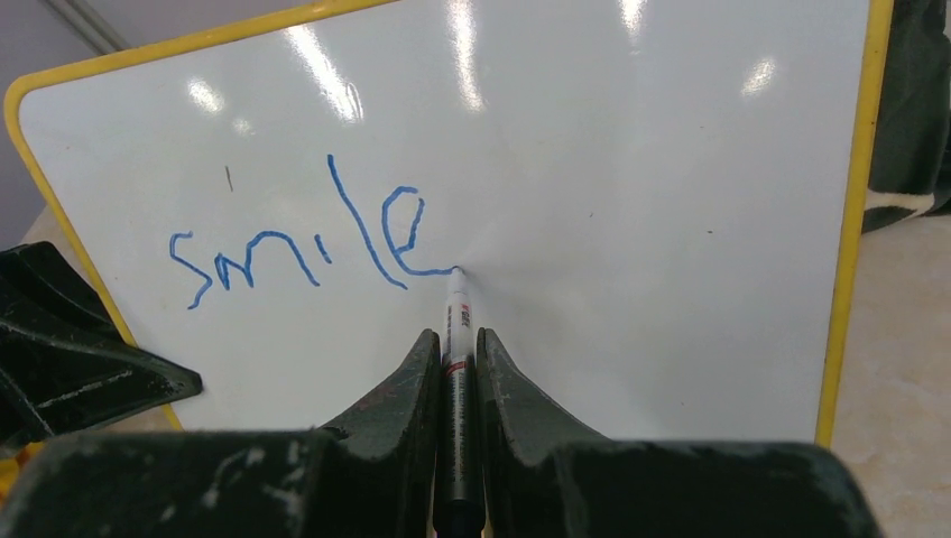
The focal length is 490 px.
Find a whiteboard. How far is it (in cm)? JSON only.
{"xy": [592, 151], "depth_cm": 17.8}
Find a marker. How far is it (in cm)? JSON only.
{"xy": [460, 501], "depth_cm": 8.7}
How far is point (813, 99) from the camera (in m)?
0.16
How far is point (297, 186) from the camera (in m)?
0.21
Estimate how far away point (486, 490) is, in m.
0.09
